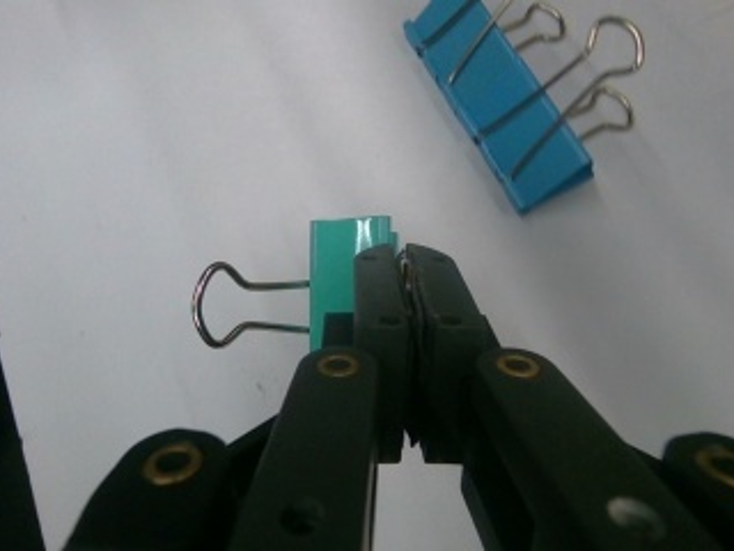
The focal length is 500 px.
**Question:** Along the viewing direction, how far away is point (143, 244)?
**Answer:** roughly 6.8 inches

**Question:** Taking the teal binder clip @ (336, 276) as the reference, how far behind it is point (420, 65) in depth?
**Answer:** roughly 2.6 inches

**Question:** Calculate the distance from the teal binder clip @ (336, 276) to point (420, 65).
**Answer:** roughly 4.1 inches

**Question:** In the actual world, point (95, 150) is how far from point (641, 30)?
**Answer:** roughly 8.1 inches

**Question:** Is the camera more than 4 inches away from point (423, 58)? (yes/no)
**Answer:** yes

